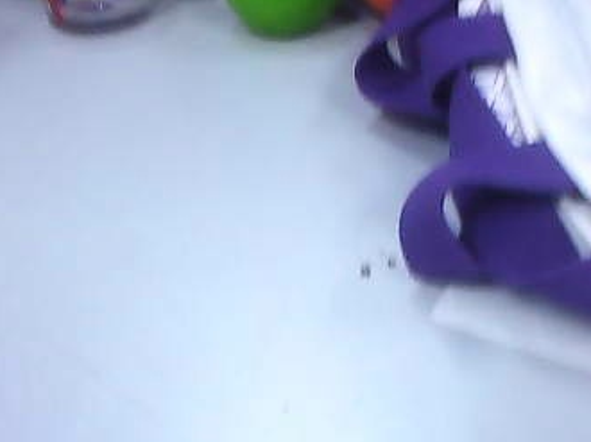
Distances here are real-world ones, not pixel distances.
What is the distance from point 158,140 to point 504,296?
199mm

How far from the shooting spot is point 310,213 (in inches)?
14.08

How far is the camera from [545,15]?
0.354 metres

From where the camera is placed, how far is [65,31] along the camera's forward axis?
1.763 ft

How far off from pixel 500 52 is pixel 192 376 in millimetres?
180

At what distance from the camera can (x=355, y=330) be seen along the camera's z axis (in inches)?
11.69

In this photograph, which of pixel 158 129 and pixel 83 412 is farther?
pixel 158 129

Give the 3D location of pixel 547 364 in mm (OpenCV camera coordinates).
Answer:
(86, 49, 277)

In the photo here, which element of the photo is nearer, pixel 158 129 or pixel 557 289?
pixel 557 289

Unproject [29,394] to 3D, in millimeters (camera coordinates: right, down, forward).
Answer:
(-92, 60, 284)

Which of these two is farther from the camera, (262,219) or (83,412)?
(262,219)

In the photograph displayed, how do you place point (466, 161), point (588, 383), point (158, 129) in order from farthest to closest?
point (158, 129), point (466, 161), point (588, 383)

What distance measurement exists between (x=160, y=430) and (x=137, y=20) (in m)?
0.347

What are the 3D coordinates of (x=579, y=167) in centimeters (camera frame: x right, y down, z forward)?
(10.1, -1.9, 28.7)

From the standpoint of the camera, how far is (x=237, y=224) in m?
0.355

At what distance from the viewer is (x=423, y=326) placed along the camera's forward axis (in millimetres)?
296

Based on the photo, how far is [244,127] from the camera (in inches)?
16.58

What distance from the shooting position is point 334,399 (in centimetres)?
27.2

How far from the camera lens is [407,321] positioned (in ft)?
0.982

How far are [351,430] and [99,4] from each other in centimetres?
35.4

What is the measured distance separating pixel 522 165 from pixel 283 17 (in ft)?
0.782

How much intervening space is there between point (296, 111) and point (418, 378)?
195mm

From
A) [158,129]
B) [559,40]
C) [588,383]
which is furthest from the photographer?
[158,129]
